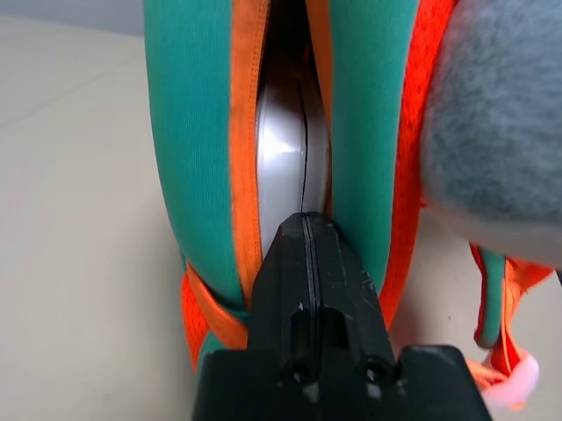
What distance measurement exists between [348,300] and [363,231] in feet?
0.07

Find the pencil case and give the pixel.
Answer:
[286, 167]

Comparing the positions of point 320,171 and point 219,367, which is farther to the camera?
point 320,171

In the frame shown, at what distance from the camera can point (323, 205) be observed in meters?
0.11

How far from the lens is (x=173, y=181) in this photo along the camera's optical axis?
9.0 cm

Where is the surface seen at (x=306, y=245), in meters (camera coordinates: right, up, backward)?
(0.007, -0.009, -0.096)

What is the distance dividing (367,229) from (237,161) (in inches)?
1.52

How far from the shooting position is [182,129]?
0.274ft

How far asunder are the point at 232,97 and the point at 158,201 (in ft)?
0.78

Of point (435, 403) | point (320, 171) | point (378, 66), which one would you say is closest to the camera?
point (435, 403)

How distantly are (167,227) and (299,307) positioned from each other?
22.2 cm

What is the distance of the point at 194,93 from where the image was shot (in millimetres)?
80

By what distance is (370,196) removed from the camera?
0.09 m

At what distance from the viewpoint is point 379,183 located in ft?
0.29

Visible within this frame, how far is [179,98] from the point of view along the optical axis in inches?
3.19

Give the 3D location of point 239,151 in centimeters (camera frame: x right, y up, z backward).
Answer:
(-1.1, 1.6, -8.9)

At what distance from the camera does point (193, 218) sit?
0.304 ft

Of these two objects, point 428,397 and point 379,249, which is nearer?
point 428,397
